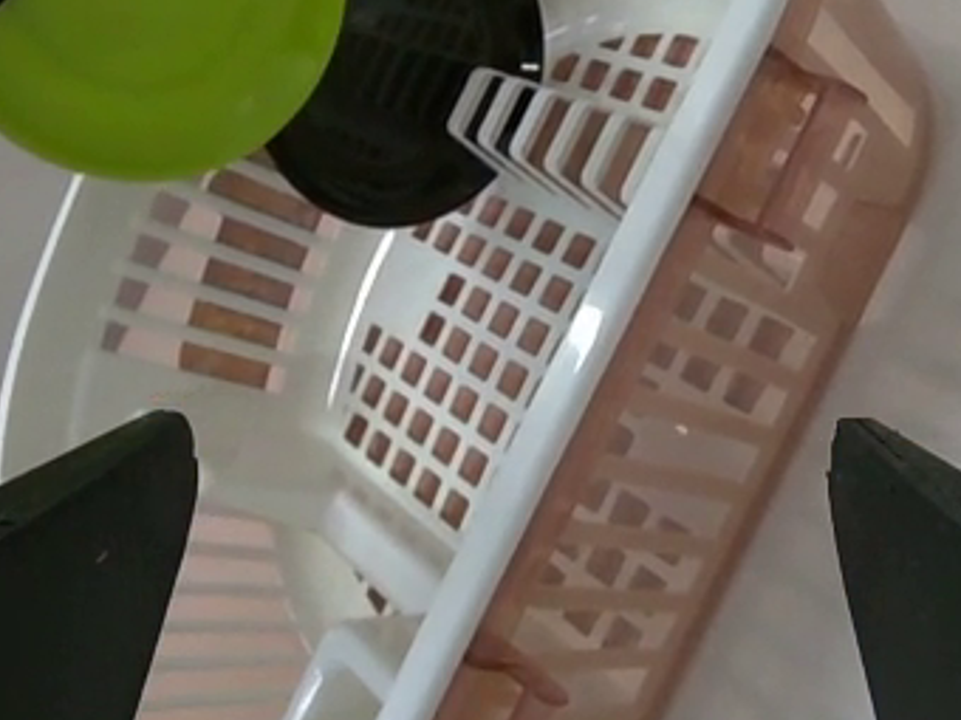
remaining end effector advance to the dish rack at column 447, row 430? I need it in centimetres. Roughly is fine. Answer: Approximately 21 cm.
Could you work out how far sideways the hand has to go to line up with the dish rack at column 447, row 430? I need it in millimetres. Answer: 44 mm left.
